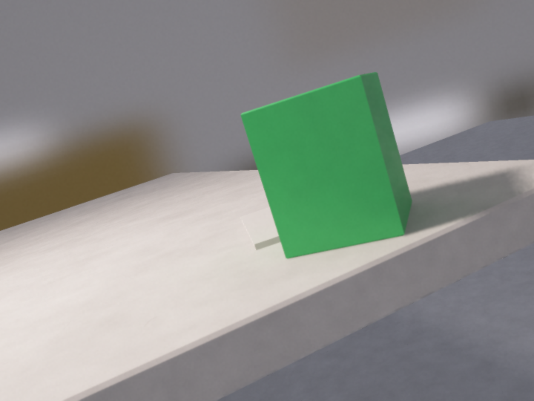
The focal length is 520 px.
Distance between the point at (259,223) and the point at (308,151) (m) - 0.14 meters
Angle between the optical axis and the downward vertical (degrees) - 81 degrees
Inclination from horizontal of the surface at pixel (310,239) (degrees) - 90 degrees
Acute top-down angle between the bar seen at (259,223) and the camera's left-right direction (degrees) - 82 degrees
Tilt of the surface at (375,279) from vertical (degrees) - 0 degrees
